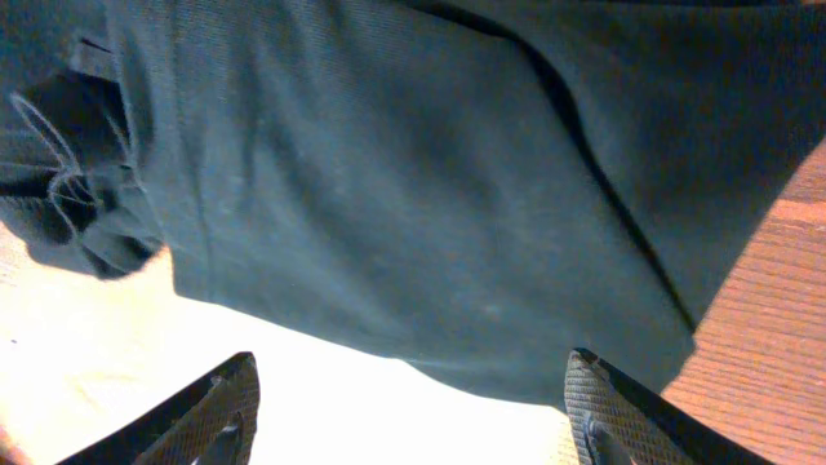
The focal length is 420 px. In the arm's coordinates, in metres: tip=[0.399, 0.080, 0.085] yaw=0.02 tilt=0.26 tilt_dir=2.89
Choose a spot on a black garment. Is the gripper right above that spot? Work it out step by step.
Black garment: at (460, 181)
Going straight down, the gripper lands at: (460, 251)
Offset right in the picture ~ -0.001 m
Offset up in the picture ~ 0.029 m
Picture right, in the arm's axes = (cos(yaw), sin(yaw)) = (cos(0.02), sin(0.02)) = (1.000, 0.020)
Picture up, in the arm's axes = (-sin(yaw), cos(yaw)) = (-0.020, 1.000)
Move = offset right * picture right + offset up * picture up = -0.001 * (1.000, 0.020) + 0.029 * (-0.020, 1.000) = (-0.002, 0.029) m
Goal = tip + move = (0.399, 0.080) + (-0.002, 0.029) = (0.397, 0.109) m
Distance to move = sqrt((-0.002)**2 + 0.029**2) = 0.029 m
Lined up (within 0.02 m)? 0.029 >= 0.02, so no
